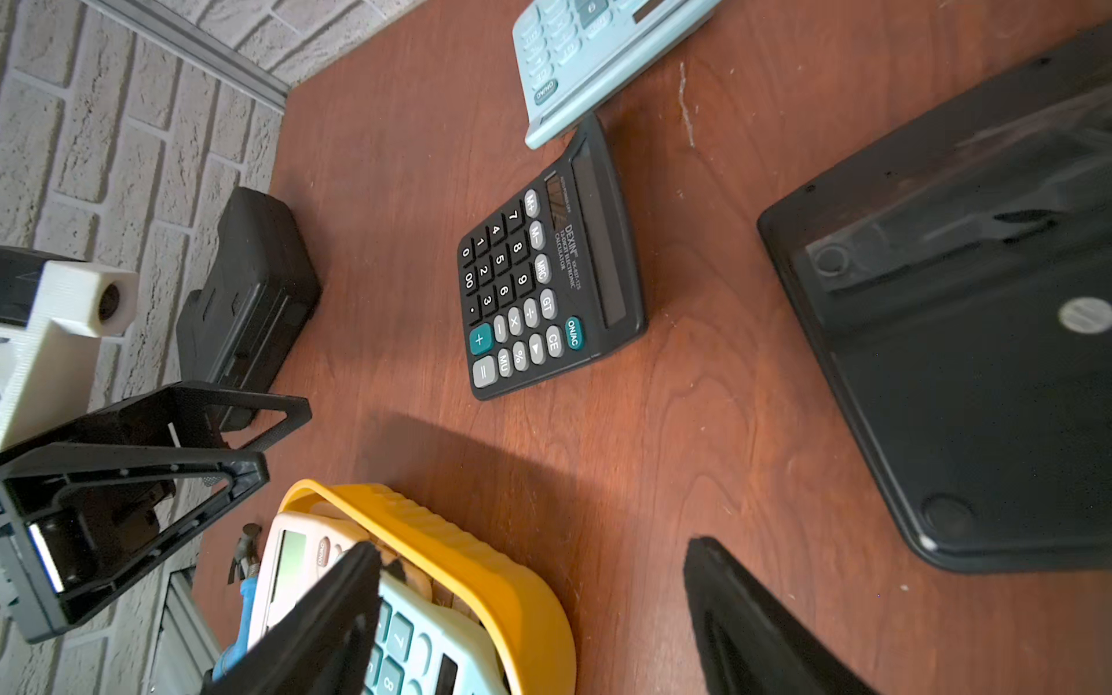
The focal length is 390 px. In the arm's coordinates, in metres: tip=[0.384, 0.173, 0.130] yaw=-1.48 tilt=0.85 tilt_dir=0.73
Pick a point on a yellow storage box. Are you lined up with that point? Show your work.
Yellow storage box: pixel (480, 553)
Going straight down, the gripper lands at: (678, 491)
Gap right in the image ≈ -0.110 m
Gap up in the image ≈ -0.040 m
Image right, in the arm's axes = (cos(yaw), sin(yaw)) = (cos(-1.48), sin(-1.48)) = (0.091, -0.996)
Image up, in the arm's axes = (-sin(yaw), cos(yaw)) = (0.996, 0.091)
Move = gap right · image right + gap up · image up = -0.110 · (0.091, -0.996) + (-0.040) · (0.996, 0.091) = (-0.050, 0.106) m
New position = tip + move = (0.384, 0.173) + (-0.050, 0.106) = (0.334, 0.279) m
Length of the move = √((-0.050)² + 0.106²) = 0.117 m
Lined up (within 0.02 m)? 0.117 ≥ 0.02, so no
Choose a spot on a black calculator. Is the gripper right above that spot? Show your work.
Black calculator: pixel (549, 282)
Going straight down, the gripper lands at: (678, 491)
Gap right in the image ≈ -0.061 m
Gap up in the image ≈ 0.107 m
Image right, in the arm's axes = (cos(yaw), sin(yaw)) = (cos(-1.48), sin(-1.48)) = (0.091, -0.996)
Image up, in the arm's axes = (-sin(yaw), cos(yaw)) = (0.996, 0.091)
Move = gap right · image right + gap up · image up = -0.061 · (0.091, -0.996) + 0.107 · (0.996, 0.091) = (0.101, 0.070) m
New position = tip + move = (0.384, 0.173) + (0.101, 0.070) = (0.485, 0.243) m
Length of the move = √(0.101² + 0.070²) = 0.123 m
Lined up (within 0.02 m)? 0.123 ≥ 0.02, so no
